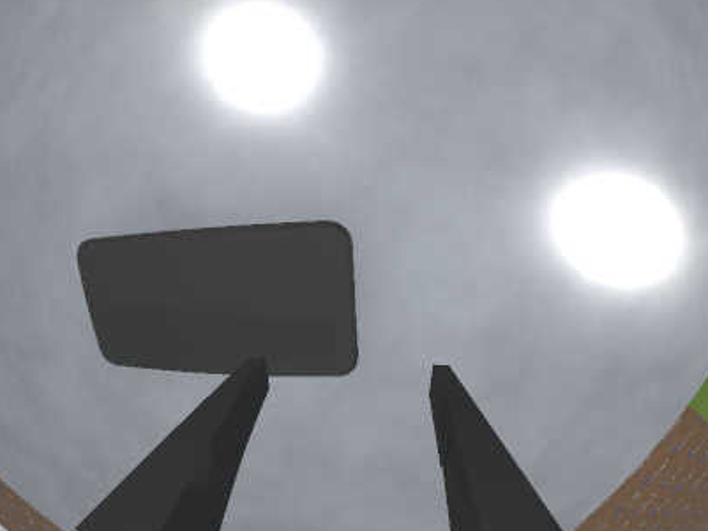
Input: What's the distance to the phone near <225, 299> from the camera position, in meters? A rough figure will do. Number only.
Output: 0.16
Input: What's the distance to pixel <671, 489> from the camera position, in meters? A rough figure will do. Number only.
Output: 1.04
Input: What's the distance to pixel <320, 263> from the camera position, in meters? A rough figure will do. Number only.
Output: 0.16
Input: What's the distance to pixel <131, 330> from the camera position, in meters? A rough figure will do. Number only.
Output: 0.17
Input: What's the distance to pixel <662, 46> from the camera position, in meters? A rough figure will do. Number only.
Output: 0.12
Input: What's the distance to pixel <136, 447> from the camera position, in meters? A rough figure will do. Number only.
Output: 0.21
